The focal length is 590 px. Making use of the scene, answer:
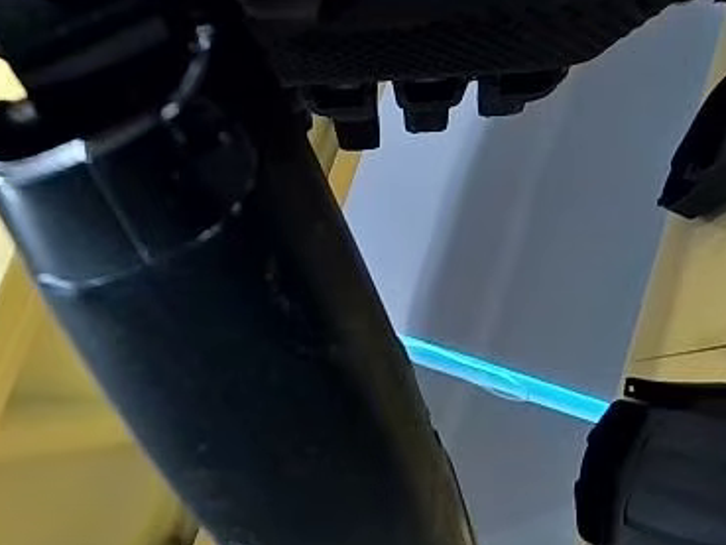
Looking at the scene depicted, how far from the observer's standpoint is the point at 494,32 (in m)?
0.062

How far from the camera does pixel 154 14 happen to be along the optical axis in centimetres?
5.0

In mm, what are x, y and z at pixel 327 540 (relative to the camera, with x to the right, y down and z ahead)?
(-4, 30, 64)

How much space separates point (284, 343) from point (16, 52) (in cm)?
3.4

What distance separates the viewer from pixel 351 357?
6.1 cm

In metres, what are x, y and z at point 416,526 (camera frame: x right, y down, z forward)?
(0.006, 0.028, 0.064)

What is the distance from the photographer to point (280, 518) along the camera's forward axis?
63 mm

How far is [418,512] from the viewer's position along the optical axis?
6.3 centimetres

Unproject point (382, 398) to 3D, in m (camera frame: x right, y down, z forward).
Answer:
(0.002, 0.013, 0.060)

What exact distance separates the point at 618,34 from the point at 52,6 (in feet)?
0.182

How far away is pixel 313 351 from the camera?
0.199 ft

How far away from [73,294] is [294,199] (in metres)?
0.022

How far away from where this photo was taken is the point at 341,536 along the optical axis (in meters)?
0.064

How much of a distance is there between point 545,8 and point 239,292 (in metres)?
0.041

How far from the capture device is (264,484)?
0.196 feet

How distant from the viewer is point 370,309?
65 millimetres
